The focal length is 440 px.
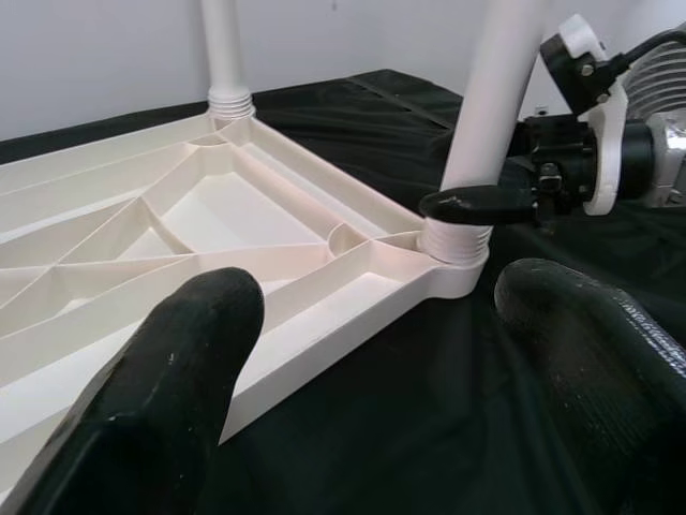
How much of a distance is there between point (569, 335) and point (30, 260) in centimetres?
30.7

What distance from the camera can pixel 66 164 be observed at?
0.34 m

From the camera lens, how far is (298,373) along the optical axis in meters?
0.22

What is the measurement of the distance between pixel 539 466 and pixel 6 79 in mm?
531

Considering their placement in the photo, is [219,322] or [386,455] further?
[386,455]

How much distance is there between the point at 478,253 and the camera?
0.28 meters

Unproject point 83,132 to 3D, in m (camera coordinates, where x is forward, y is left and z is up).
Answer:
(0.440, 0.268, 0.125)

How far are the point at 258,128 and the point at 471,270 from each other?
9.65 inches

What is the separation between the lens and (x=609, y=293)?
7.5 centimetres

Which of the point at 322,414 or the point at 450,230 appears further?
the point at 450,230

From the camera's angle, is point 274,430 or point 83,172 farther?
point 83,172

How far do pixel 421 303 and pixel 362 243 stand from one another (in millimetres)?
55

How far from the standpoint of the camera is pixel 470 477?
0.19 metres

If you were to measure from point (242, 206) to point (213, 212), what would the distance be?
2.3cm

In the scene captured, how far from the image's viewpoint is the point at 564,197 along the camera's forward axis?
0.24 m

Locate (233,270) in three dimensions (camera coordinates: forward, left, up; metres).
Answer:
(0.096, 0.025, -0.003)

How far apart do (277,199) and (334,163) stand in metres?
0.09

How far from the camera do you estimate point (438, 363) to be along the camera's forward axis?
0.788 ft

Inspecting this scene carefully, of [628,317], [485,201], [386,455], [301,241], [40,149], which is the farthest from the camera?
[40,149]

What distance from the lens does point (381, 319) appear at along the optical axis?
0.835ft

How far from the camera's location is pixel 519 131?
28.0 cm

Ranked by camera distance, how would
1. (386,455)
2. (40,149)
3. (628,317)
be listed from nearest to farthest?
(628,317)
(386,455)
(40,149)

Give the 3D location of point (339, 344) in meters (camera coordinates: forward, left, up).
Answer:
(0.236, 0.004, -0.049)
